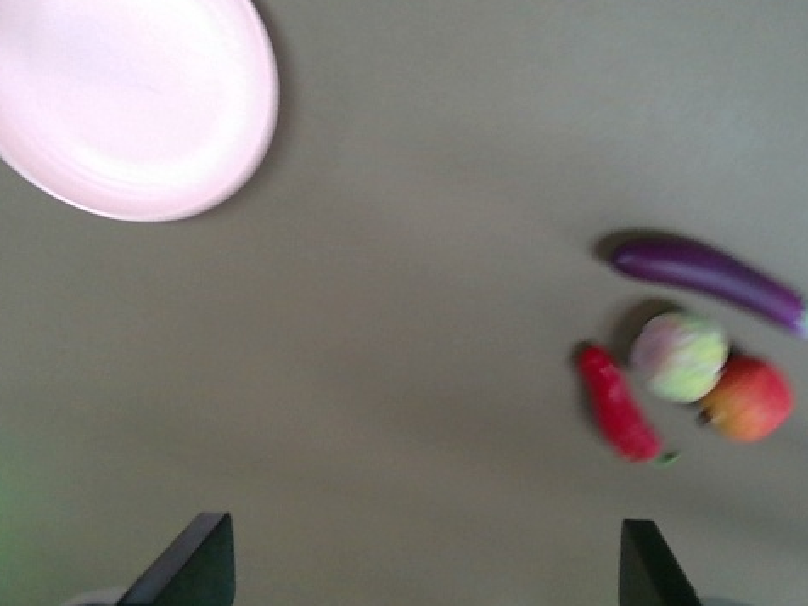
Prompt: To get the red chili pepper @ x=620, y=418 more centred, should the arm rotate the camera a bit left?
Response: no

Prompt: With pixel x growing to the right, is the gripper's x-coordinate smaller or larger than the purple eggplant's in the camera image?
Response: smaller

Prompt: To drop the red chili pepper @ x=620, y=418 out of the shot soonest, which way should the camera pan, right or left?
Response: left

